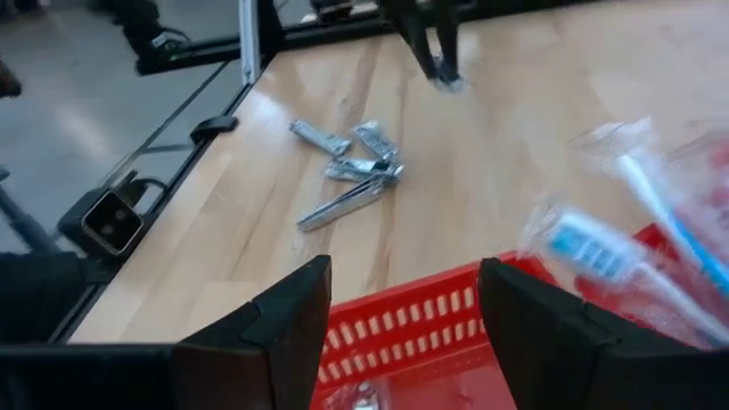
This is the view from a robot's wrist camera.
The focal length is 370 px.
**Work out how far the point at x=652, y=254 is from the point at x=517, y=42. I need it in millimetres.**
396

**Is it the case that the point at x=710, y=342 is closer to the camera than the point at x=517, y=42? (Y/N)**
Y

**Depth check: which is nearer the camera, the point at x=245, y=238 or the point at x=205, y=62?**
point at x=245, y=238

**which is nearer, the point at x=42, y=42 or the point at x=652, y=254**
point at x=652, y=254

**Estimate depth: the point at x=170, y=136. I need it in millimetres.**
2246

